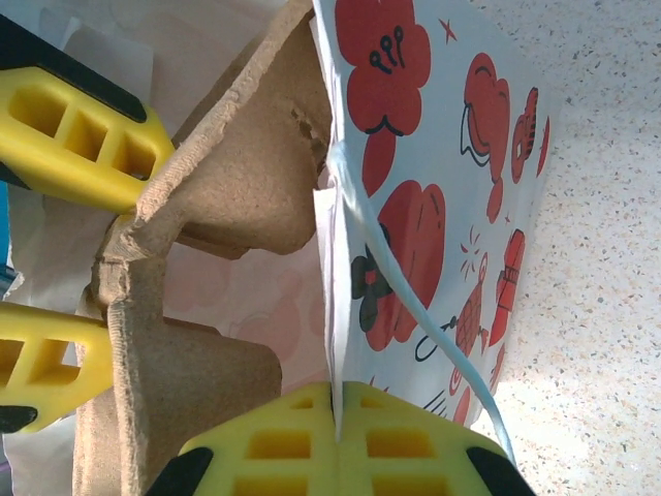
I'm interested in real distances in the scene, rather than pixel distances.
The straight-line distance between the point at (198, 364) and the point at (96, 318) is 1.2in.
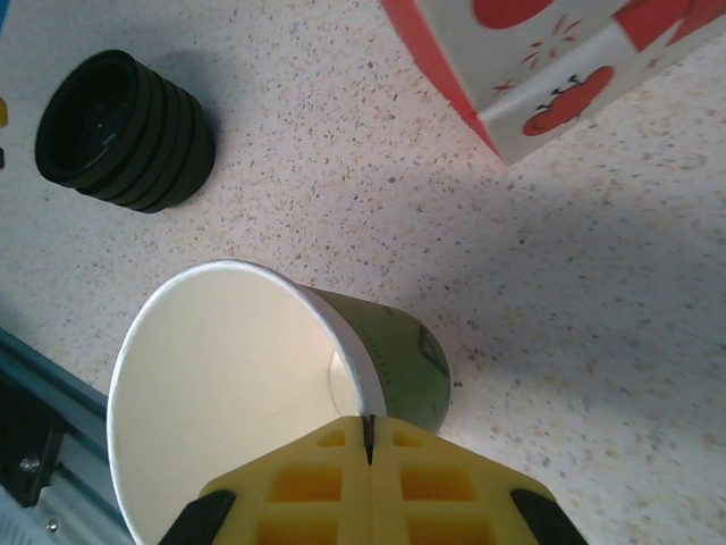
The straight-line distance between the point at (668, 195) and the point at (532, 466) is 4.9in.
